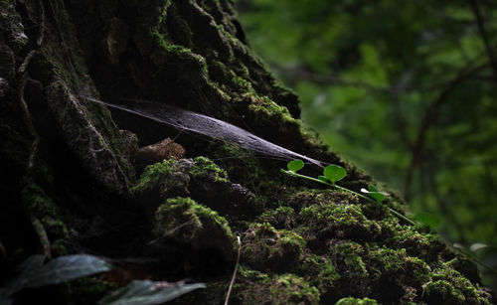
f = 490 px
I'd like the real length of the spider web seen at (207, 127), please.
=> 25.6 cm
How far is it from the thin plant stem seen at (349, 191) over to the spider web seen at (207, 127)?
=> 15.6 cm
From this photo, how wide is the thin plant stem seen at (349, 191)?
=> 0.2 cm
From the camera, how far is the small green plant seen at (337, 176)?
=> 47.7 cm
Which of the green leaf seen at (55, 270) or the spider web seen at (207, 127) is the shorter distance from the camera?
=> The green leaf
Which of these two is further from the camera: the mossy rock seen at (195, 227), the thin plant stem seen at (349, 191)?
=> The thin plant stem
